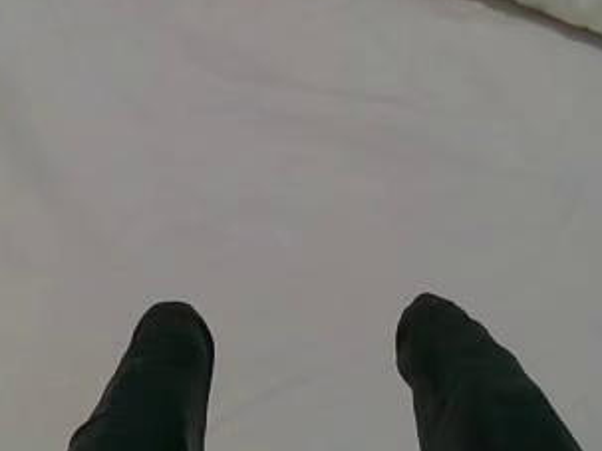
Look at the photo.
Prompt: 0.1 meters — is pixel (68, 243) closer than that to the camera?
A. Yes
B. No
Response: B

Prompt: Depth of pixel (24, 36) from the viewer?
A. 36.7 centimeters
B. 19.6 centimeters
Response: A

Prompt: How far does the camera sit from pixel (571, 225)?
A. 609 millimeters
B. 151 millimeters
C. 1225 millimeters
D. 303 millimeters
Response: D

